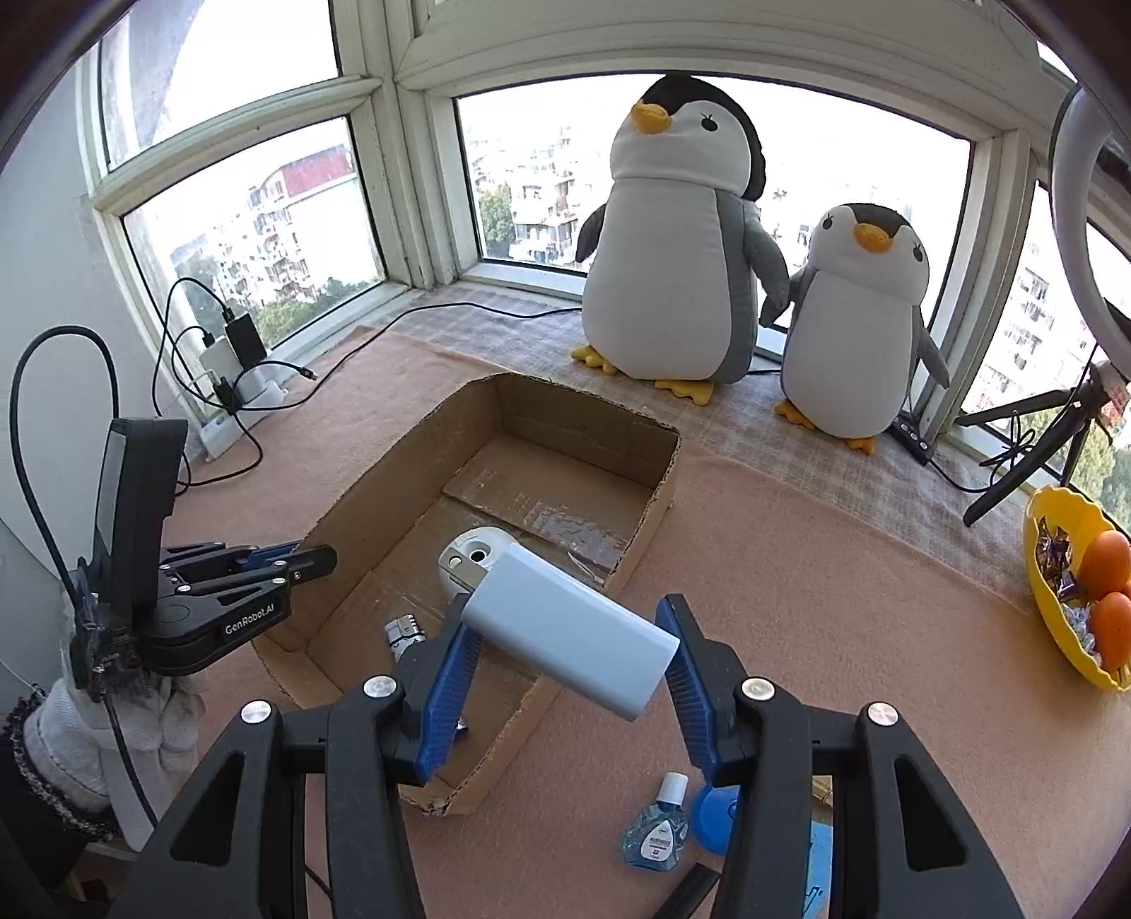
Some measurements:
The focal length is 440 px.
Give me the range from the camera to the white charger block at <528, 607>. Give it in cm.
9.3 centimeters.
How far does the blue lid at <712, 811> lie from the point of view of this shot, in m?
0.164 meters.
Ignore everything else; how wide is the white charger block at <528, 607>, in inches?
0.8 inches.
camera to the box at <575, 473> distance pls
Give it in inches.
13.0 inches.
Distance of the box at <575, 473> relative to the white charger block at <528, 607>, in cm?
24.1 centimeters.
